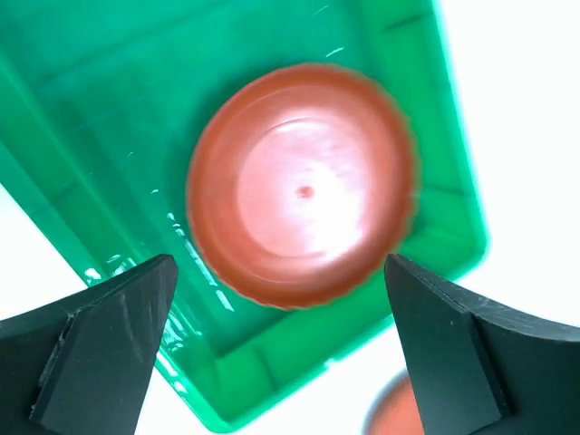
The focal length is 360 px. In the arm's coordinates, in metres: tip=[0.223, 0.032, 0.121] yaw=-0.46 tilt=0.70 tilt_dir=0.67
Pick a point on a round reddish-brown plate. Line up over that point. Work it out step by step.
Round reddish-brown plate: at (304, 186)
Going straight down, the gripper lands at: (230, 207)
Offset right in the image ~ 0.055 m
Offset up in the image ~ 0.012 m
Image right, in the arm's axes = (cos(yaw), sin(yaw)) = (cos(-0.46), sin(-0.46)) = (0.896, -0.444)
Image up, in the arm's axes = (-sin(yaw), cos(yaw)) = (0.444, 0.896)
Move = offset right * image right + offset up * image up = 0.055 * (0.896, -0.444) + 0.012 * (0.444, 0.896) = (0.055, -0.014) m
New position = tip + move = (0.223, 0.032) + (0.055, -0.014) = (0.278, 0.018) m
Length of the move = sqrt(0.055**2 + (-0.014)**2) = 0.057 m
Lined up to begin with (within 0.02 m)? 0.057 >= 0.02, so no
